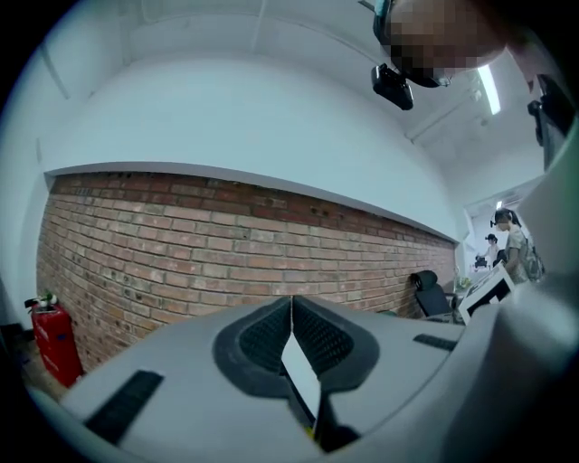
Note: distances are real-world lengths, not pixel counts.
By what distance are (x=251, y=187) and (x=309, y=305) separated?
2.081 feet

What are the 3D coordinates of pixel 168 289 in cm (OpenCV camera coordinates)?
(-49.9, 24.7, 42.7)

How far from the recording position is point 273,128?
23.17 inches

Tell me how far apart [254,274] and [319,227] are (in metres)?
0.395

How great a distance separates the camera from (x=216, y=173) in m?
0.503

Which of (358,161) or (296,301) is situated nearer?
(296,301)

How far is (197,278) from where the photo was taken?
0.479 m

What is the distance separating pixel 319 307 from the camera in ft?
0.281

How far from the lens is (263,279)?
22.08 inches

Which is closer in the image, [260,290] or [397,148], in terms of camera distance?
[260,290]

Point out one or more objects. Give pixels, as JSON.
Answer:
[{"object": "person", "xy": [517, 247]}]

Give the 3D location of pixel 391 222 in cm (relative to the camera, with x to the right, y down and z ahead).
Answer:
(79.0, -6.4, 91.7)

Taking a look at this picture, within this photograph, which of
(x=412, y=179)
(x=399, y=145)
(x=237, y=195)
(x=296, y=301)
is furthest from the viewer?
(x=399, y=145)

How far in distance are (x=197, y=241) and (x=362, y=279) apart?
2.859ft

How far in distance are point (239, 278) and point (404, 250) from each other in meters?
1.211

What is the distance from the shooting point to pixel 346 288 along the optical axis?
2.207 ft

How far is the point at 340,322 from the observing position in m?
0.065

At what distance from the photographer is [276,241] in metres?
0.616
